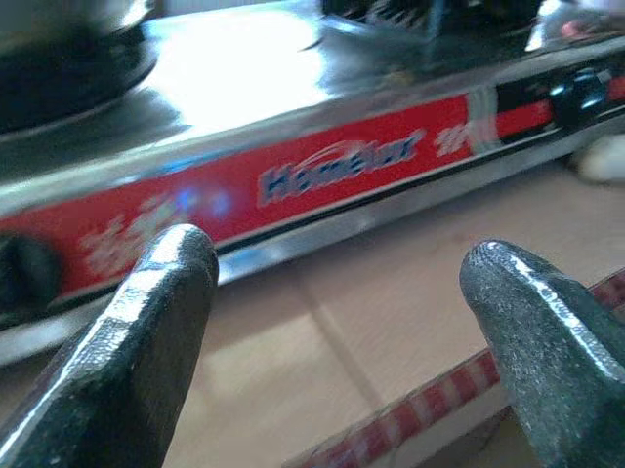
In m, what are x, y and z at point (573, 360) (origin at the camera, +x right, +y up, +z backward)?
(0.041, -0.021, -0.063)

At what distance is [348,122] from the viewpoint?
25.2cm

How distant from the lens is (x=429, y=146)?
27.7cm

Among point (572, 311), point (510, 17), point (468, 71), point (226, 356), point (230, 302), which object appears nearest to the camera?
point (572, 311)

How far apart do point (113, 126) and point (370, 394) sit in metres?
0.21

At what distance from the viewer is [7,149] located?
0.715 feet

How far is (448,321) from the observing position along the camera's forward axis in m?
0.24

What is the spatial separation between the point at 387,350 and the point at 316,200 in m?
0.10

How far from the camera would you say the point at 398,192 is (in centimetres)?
27.1

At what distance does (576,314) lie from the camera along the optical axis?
6.7 centimetres

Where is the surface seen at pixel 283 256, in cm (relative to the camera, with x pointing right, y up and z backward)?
(-2.0, -1.5, -24.5)

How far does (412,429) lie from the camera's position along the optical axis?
0.664ft

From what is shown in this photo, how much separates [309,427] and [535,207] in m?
0.25

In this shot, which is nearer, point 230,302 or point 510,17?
point 230,302

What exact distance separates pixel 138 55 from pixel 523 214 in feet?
1.08

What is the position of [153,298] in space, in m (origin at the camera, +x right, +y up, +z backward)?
(-0.028, -0.012, -0.069)

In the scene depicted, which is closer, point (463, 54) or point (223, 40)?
point (463, 54)

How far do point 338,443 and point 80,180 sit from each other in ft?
0.60

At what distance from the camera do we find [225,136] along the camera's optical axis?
0.743 ft

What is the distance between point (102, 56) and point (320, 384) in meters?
0.25

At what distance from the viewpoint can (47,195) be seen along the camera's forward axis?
195 mm

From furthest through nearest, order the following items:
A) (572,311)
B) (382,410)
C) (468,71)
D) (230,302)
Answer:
(468,71)
(230,302)
(382,410)
(572,311)

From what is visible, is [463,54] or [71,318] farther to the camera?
[463,54]
